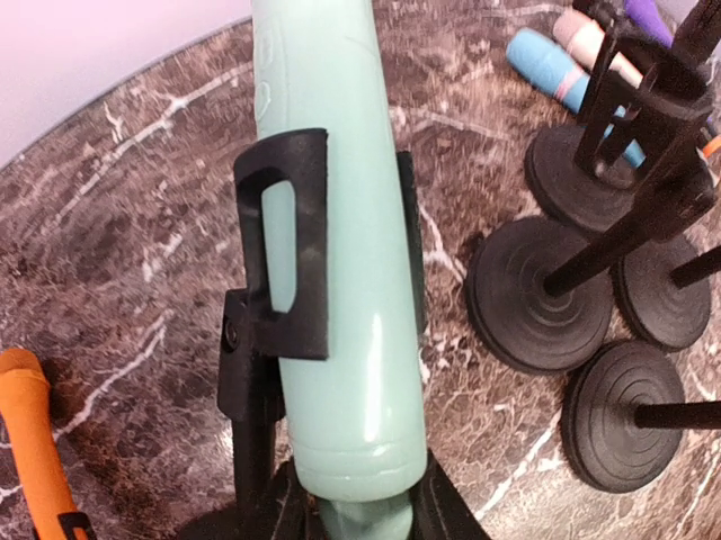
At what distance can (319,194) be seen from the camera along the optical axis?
0.238ft

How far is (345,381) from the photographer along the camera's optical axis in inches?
2.88

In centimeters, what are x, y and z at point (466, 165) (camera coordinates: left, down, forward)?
(-9.0, -8.3, 28.5)

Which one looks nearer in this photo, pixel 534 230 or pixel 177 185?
pixel 534 230

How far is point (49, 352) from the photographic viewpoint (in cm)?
24.6

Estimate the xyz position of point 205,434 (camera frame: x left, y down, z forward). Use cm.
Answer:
(9.6, 10.7, 22.7)

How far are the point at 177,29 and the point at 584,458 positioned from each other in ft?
1.789

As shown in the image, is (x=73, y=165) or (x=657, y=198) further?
(x=73, y=165)

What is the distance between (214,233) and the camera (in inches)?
10.75

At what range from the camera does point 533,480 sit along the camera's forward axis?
0.209 m

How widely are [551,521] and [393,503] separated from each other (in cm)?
21.2

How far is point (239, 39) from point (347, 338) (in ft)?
1.287

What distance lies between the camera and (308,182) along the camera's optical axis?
7.2 cm

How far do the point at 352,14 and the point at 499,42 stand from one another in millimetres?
352

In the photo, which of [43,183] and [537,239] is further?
[43,183]

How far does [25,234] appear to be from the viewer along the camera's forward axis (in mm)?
284

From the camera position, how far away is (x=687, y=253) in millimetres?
236
